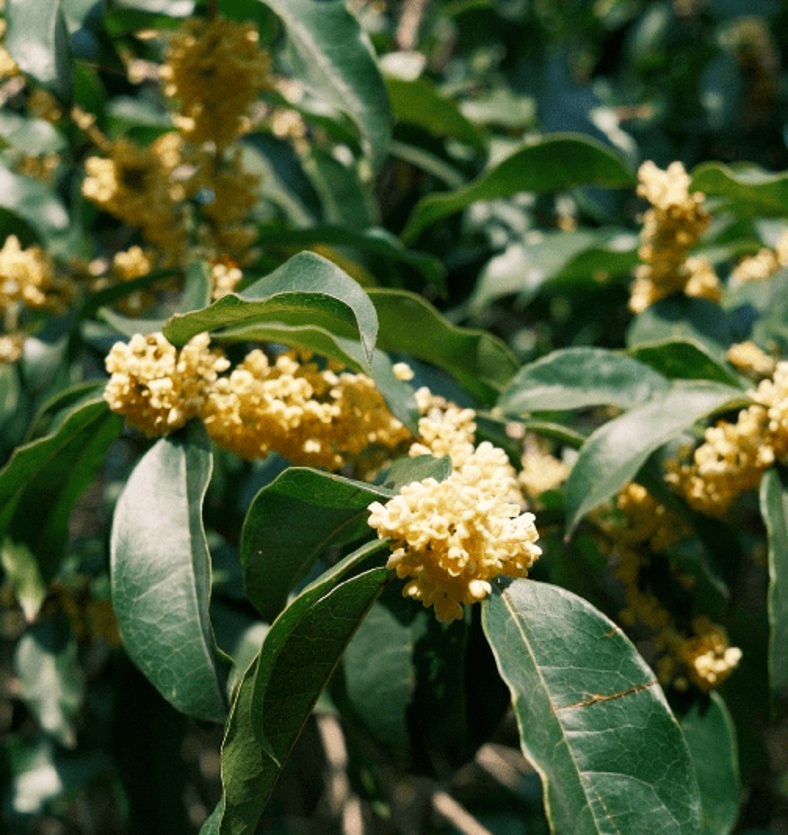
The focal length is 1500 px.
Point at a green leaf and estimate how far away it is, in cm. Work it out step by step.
Location: (168, 575)
Endpoints: (159, 440), (180, 710)
Apparent size = √((180 − 159)² + (710 − 440)²) = 271 px
Physical size ≈ 6.8 cm
Distance from the camera = focal length × physical size / apparent size = 1500 × 6.8 / 271 = 37.6 cm
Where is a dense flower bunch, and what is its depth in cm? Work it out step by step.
Location: (456, 517)
Endpoints: (453, 404), (456, 618)
Apparent size = √((456 − 453)² + (618 − 404)²) = 214 px
Physical size ≈ 4.9 cm
Distance from the camera = focal length × physical size / apparent size = 1500 × 4.9 / 214 = 34.3 cm
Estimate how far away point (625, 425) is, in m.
0.420
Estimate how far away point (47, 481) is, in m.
0.441
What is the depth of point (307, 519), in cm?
38.0
